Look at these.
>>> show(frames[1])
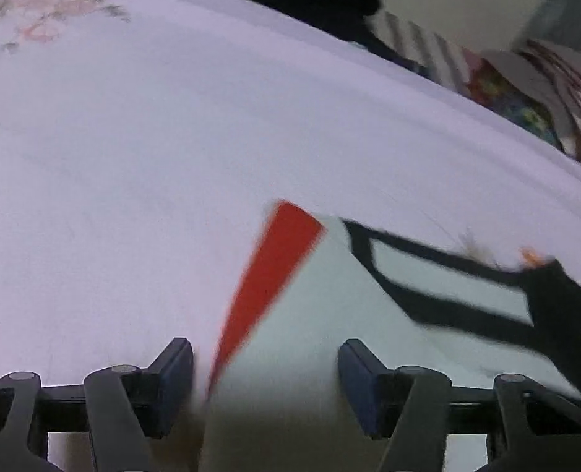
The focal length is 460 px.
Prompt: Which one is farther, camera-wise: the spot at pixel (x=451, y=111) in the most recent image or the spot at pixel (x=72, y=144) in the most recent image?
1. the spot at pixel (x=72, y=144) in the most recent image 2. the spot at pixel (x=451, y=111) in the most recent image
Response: 2

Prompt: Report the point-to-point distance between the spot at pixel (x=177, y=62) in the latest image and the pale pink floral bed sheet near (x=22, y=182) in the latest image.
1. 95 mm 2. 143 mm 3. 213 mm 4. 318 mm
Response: 2

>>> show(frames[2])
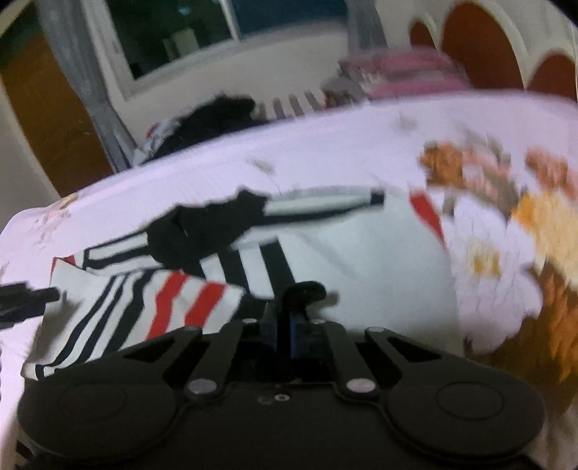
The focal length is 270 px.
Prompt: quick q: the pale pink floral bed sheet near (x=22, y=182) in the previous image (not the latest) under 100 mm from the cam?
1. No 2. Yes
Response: 1

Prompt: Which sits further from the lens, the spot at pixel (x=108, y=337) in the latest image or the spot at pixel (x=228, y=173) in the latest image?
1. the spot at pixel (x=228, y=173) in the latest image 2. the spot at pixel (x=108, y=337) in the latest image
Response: 1

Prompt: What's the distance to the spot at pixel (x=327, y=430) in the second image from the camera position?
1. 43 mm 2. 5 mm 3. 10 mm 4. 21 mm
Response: 1

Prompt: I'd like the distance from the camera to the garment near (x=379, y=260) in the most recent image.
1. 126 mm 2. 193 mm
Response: 2

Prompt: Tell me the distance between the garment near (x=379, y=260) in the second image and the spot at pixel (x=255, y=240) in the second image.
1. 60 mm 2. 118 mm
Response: 2

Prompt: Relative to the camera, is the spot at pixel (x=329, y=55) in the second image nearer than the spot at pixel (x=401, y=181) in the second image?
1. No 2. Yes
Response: 1

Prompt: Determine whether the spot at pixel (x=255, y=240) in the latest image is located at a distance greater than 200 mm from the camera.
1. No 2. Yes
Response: 2

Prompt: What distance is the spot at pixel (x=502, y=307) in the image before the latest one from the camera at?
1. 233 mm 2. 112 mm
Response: 1

